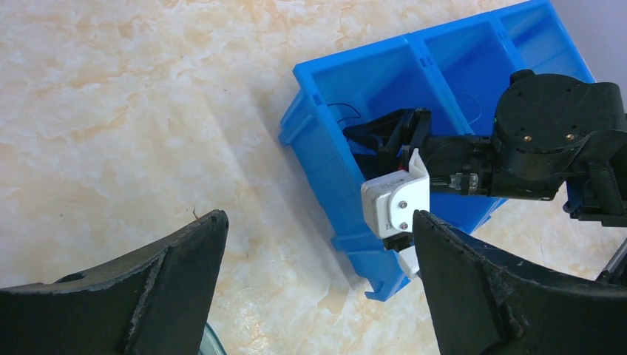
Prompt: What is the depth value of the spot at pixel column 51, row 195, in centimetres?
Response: 28.4 cm

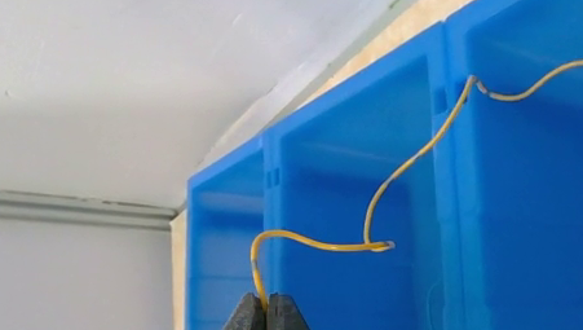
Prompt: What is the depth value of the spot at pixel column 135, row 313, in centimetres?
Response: 82.5 cm

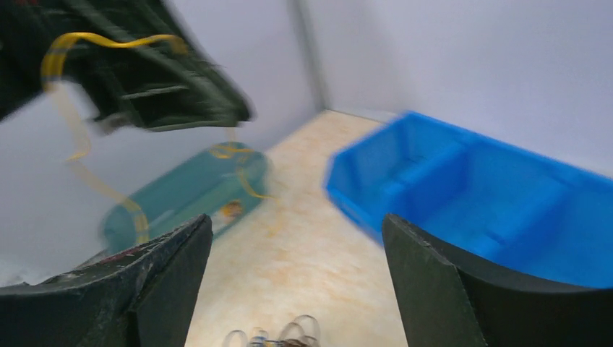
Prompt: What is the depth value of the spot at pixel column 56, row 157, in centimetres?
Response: 62.0 cm

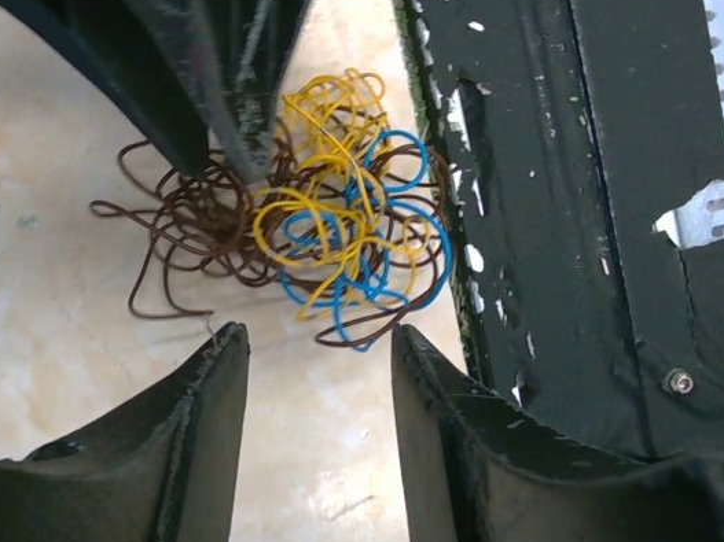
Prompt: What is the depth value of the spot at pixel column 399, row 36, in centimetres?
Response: 24.5 cm

